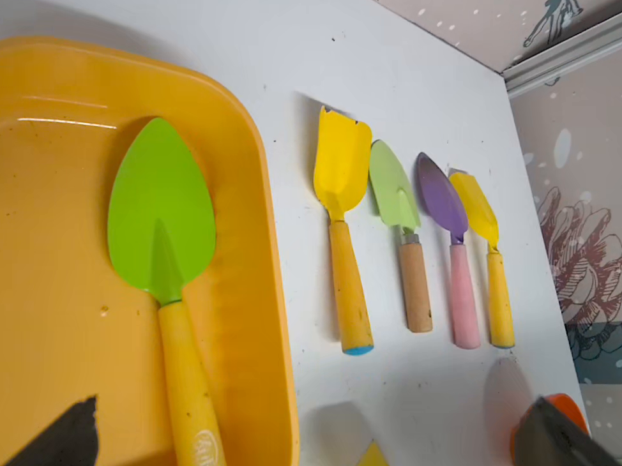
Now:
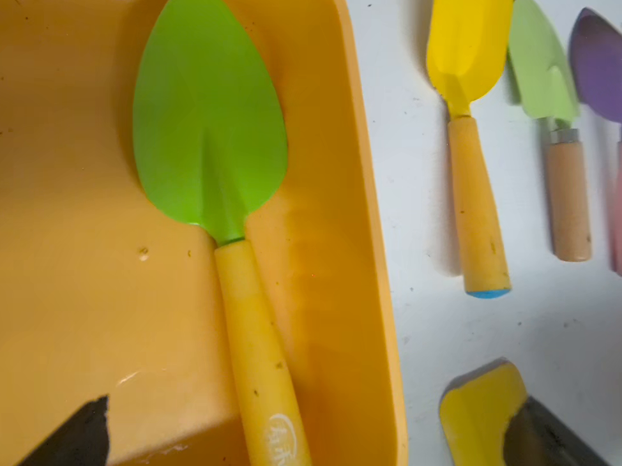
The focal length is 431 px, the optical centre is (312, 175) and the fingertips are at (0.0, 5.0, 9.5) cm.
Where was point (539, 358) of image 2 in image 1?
[401, 412]
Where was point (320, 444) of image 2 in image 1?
[233, 461]
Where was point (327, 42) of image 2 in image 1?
[249, 168]
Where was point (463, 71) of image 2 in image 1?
[339, 190]
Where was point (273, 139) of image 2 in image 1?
[206, 231]
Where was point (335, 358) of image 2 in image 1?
[246, 395]
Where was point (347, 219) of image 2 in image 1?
[259, 287]
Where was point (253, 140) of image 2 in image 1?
[191, 231]
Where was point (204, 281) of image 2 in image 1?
[149, 334]
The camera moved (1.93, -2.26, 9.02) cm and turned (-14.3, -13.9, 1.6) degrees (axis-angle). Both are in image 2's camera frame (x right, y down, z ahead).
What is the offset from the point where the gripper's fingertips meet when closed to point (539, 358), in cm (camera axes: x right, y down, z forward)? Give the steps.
Same point in image 1: (401, 412)
Lens distortion: small, but non-square pixels can throw off triangulation
Depth by eye ≈ 29.7 cm
Right of the camera ≈ 15.7 cm
Down from the camera ≈ 11.9 cm
From the fingertips = (right, down, depth) - fingertips = (15.7, 11.9, 29.7) - (0.0, 5.0, 9.5) = (15.7, 6.9, 20.2) cm
Would the fingertips close on that exact spot? no
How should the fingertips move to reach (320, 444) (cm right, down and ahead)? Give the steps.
Same point in image 1: (233, 461)
Lens distortion: small
Corrected for the turn = (233, 461) rotated by (14.3, 13.9, -1.6) degrees = (348, 324)
Shift in y = 324 - 444 = -120 px
Pixels from centre = 324 - 175 = 149 px
Depth = (focal length * move down - pixels from centre * move ahead) / shift = (431 * (-2.26) - 149 * 9.02) / (-120) = (-974.06 - 1343.98) / (-120) = -2318.04 / (-120) = 19.3 cm
Right of the camera ≈ 0.4 cm
Down from the camera ≈ 11.4 cm
From the fingertips = (right, down, depth) - fingertips = (0.4, 11.4, 19.3) - (0.0, 5.0, 9.5) = (0.4, 6.4, 9.8) cm
Would the fingertips close on that exact spot? no
